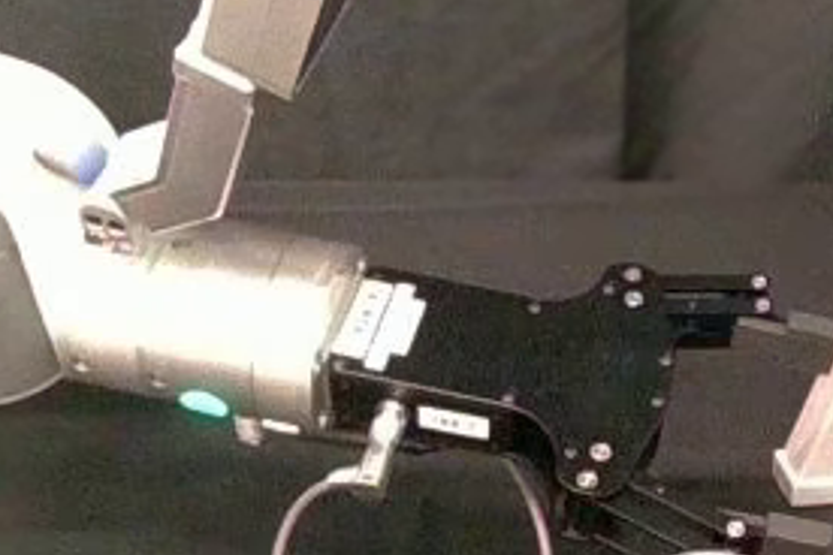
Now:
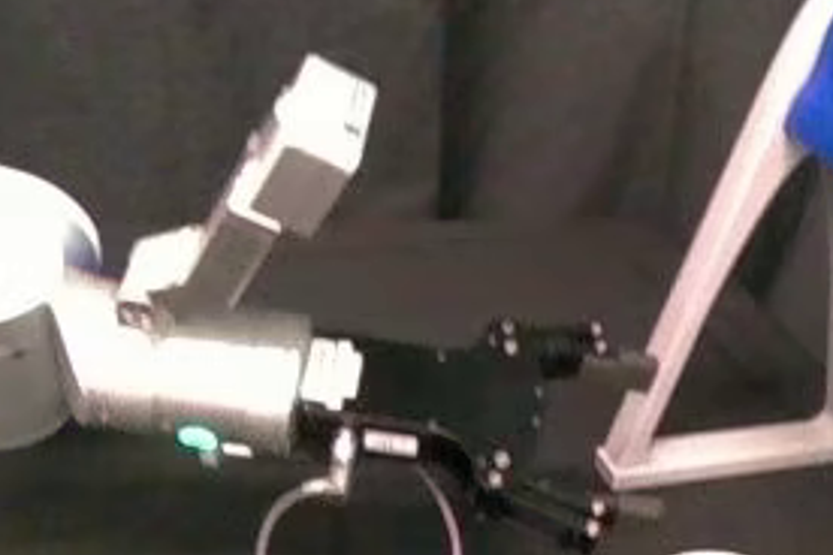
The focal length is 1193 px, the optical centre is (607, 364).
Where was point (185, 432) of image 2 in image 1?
[189, 397]
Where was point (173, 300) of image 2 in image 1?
[147, 207]
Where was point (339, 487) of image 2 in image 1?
[372, 477]
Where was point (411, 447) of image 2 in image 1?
[482, 430]
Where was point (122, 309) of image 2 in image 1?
[87, 220]
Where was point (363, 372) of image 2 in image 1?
[423, 324]
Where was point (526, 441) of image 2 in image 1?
[640, 429]
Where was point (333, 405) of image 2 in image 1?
[374, 365]
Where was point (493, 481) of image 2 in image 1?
[584, 480]
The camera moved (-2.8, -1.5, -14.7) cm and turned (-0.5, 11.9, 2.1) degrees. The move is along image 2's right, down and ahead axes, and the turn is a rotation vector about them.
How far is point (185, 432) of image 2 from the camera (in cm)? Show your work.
Match in image 1: (189, 397)
Lens distortion: small
Corrected for the turn = (189, 397) rotated by (0.5, -11.9, -2.1) degrees = (-114, 411)
Shift in x = -114 - 185 = -299 px
Pixels from centre = -114 - 607 = -721 px
Depth = (focal length * move right - pixels from centre * move ahead) / shift = (1193 * (-2.8) - (-721) * (-14.7)) / (-299) = (-3340.4 - 10598.7) / (-299) = -13939.1 / (-299) = 46.6 cm
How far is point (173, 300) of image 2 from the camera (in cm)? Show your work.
Match in image 1: (147, 207)
Lens distortion: small
Corrected for the turn = (147, 207) rotated by (0.5, -11.9, -2.1) degrees = (-175, 202)
Shift in x = -175 - 173 = -348 px
Pixels from centre = -175 - 607 = -782 px
Depth = (focal length * move right - pixels from centre * move ahead) / shift = (1193 * (-2.8) - (-782) * (-14.7)) / (-348) = (-3340.4 - 11495.4) / (-348) = -14835.8 / (-348) = 42.6 cm
